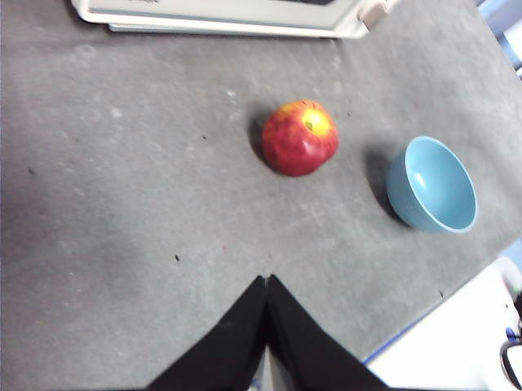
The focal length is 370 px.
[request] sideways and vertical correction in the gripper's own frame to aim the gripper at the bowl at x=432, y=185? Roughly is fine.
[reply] right by 9 in, then down by 4 in
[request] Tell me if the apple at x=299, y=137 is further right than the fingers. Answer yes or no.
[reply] yes
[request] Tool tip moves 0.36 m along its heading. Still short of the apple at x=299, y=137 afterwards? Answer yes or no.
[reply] no
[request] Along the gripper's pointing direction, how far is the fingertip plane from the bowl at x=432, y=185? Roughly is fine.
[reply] around 14 in
